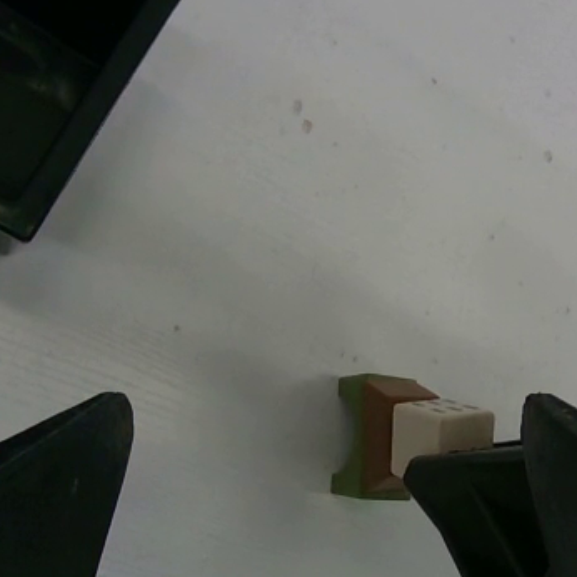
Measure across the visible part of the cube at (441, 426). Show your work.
True size ≈ 4.4 cm
Endpoints: (392, 443), (489, 410)
Size in the image = sqrt((489 - 392)^2 + (443 - 410)^2) = 102 px
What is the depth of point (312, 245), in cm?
34.3
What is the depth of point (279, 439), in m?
0.319
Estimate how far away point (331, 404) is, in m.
0.335
